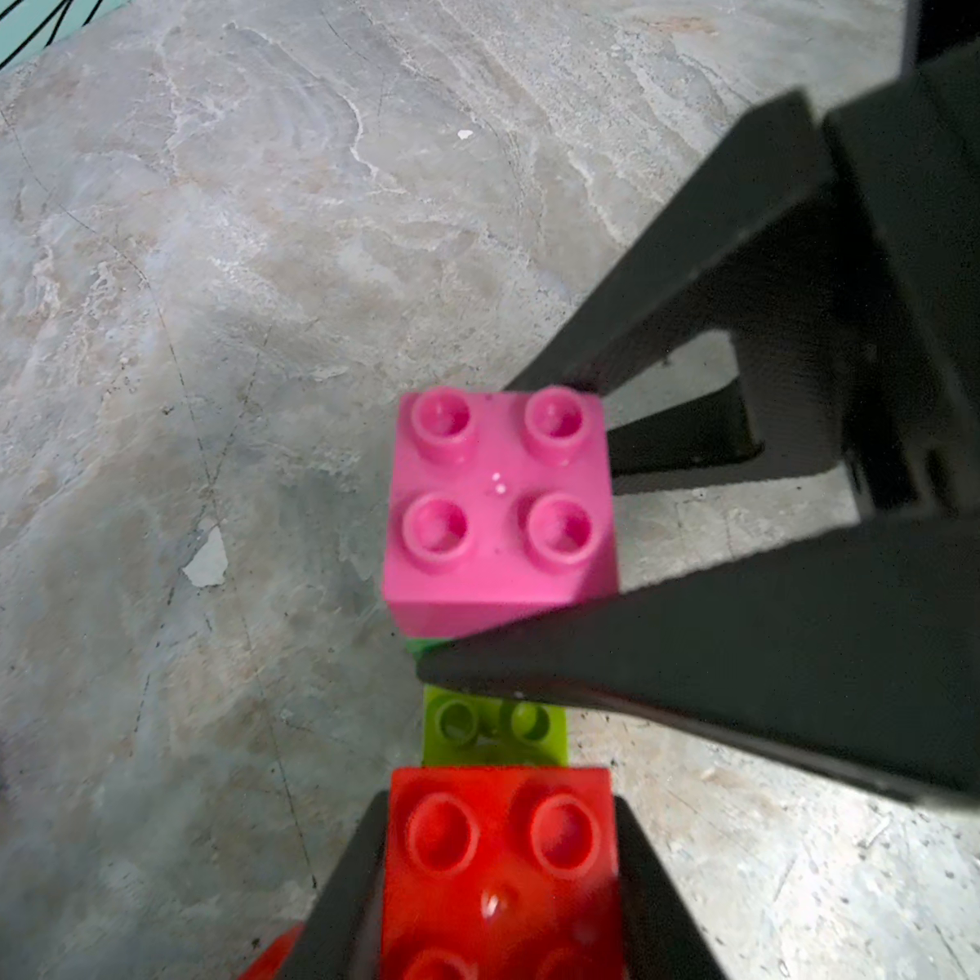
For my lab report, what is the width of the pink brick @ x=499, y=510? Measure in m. My estimate is 0.033 meters.
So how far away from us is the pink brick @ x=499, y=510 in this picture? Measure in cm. Looks like 8.0 centimeters.
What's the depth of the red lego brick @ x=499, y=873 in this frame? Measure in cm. I'd say 7.6 centimeters.
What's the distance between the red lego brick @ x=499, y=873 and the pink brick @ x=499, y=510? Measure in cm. Around 4.7 centimeters, point to point.
